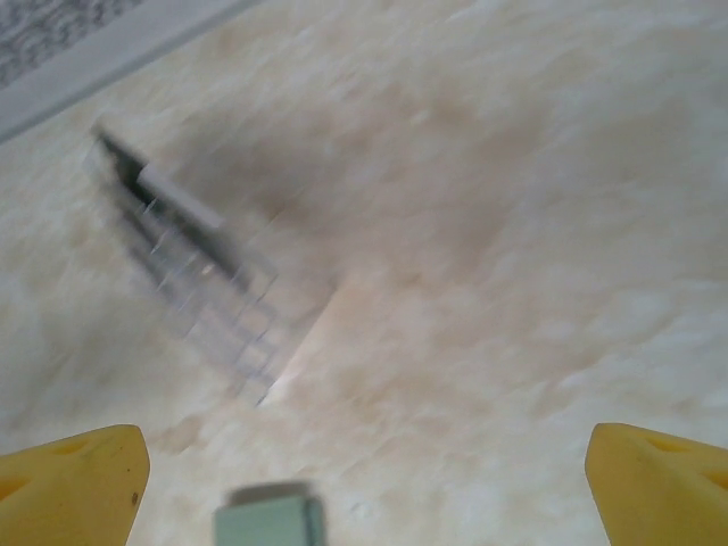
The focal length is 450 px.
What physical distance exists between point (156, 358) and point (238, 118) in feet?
0.78

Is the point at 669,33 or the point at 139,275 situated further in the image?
the point at 139,275

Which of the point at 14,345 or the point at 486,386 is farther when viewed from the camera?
the point at 14,345

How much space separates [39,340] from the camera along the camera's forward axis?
465 mm

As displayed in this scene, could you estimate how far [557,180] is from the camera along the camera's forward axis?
288 mm

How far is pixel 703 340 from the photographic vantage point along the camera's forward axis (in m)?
0.23

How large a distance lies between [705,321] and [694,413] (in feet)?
0.16

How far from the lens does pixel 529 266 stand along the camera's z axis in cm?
28.0

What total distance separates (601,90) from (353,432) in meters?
0.28

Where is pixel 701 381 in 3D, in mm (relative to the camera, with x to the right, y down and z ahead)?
(174, 53, 228)

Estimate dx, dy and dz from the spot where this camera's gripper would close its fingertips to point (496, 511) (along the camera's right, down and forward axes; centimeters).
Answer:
(7.4, 9.6, 15.6)

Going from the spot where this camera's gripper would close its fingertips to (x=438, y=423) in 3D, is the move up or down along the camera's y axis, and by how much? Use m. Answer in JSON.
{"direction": "down", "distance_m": 0.055}

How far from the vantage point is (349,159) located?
1.186ft

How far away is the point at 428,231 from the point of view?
1.037 ft

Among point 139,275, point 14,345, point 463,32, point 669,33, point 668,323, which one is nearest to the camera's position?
point 668,323

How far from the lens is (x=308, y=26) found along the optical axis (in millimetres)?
428

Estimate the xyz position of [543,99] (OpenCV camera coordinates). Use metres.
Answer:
(0.124, -0.123, 0.308)

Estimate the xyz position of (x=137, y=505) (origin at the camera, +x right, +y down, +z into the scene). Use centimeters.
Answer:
(-4.7, 4.7, 9.2)

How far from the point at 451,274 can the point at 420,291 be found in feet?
0.08

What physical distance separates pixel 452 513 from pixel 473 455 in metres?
0.04

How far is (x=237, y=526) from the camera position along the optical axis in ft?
0.98

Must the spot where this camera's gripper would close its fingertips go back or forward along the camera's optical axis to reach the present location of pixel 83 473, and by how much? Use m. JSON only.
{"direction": "back", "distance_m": 0.018}

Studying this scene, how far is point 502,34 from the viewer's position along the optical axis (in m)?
0.34

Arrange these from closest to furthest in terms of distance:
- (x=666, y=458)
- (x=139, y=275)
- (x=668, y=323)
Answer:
(x=666, y=458) → (x=668, y=323) → (x=139, y=275)

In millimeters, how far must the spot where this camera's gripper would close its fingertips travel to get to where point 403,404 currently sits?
202

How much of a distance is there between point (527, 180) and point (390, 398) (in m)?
0.17
